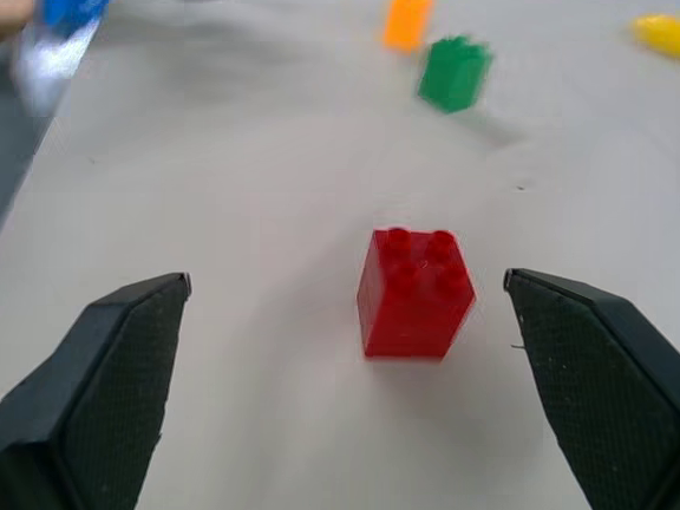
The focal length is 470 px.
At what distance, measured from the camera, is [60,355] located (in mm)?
64

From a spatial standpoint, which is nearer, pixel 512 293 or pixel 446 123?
pixel 512 293

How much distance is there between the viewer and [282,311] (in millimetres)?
185

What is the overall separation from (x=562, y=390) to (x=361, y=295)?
0.109 metres

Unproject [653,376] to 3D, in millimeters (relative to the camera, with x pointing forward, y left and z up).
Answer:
(63, -42, -16)

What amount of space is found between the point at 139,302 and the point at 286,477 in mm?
83

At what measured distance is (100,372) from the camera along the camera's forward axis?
62 millimetres

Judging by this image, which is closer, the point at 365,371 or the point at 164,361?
the point at 164,361

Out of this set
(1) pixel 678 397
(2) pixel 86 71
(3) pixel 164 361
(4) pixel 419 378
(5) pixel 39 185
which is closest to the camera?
(1) pixel 678 397

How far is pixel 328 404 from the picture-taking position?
159 millimetres

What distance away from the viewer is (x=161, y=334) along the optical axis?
0.084 m

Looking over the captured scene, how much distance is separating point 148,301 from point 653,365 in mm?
77

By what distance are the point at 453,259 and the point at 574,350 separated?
0.297 feet

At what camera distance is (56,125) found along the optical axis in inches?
10.11

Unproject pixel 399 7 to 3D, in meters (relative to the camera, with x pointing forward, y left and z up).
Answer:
(0.379, -0.049, 0.203)

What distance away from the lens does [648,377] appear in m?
0.063

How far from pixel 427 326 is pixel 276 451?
0.212 feet

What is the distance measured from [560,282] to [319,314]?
112mm

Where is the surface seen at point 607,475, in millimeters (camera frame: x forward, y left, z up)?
(70, -40, -33)

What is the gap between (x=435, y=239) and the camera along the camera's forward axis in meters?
0.171

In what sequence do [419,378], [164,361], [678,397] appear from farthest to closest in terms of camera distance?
[419,378] > [164,361] > [678,397]

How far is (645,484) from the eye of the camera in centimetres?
6.3

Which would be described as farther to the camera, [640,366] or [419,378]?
[419,378]
